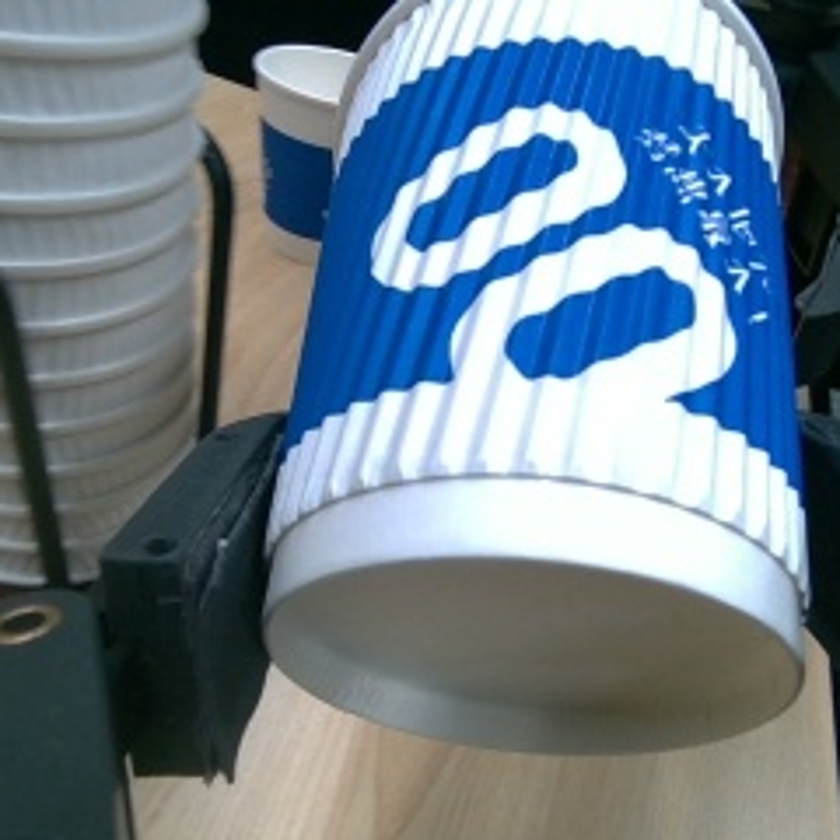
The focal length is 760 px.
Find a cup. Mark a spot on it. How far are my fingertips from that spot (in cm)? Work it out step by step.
Where the fingertips would meet: pixel (521, 471), depth ~ 11.4 cm
Cup: pixel (533, 600), depth ~ 6.4 cm
Ahead = object depth - fingertip depth = 6.4 - 11.4 = -5.0 cm
Right of the fingertips ~ -0.3 cm
Down from the fingertips ~ 0.8 cm
Total distance = sqrt(ahead**2 + right**2 + down**2) = sqrt((-5.0)**2 + (-0.3)**2 + 0.8**2) = 5.1 cm
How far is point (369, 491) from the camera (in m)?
0.06
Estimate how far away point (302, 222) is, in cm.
39.0
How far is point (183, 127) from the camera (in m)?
0.17
